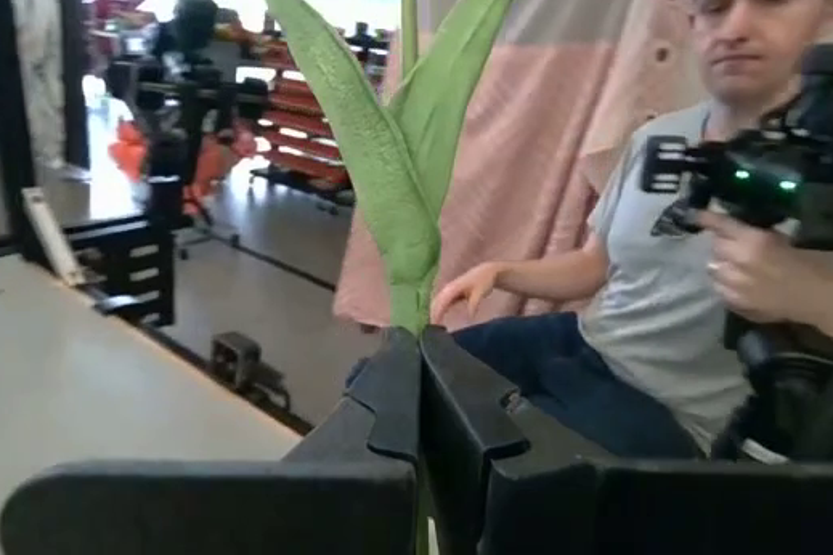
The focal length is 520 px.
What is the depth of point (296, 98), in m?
3.589
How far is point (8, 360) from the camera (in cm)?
51.3
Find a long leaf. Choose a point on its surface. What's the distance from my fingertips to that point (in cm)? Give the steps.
Where the fingertips would meet: at (416, 362), depth ≈ 11.0 cm
Long leaf: at (369, 138), depth ≈ 11.2 cm
Ahead = object depth − fingertip depth = 11.2 − 11.0 = 0.2 cm
Right of the fingertips ≈ -1.0 cm
Down from the fingertips ≈ -4.8 cm
Straight-line distance = √(ahead² + right² + down²) = √(0.2² + (-1.0)² + (-4.8)²) = 4.9 cm
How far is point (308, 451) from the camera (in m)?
0.060
